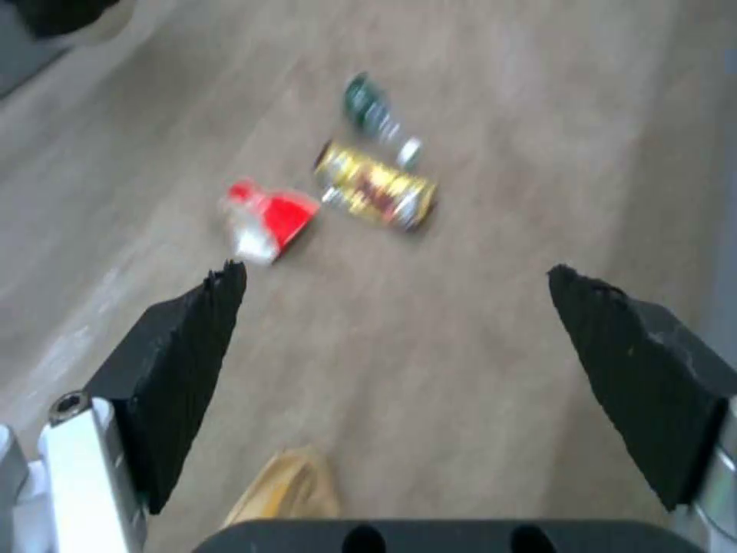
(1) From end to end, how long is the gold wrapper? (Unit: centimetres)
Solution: It's 20.1cm long.
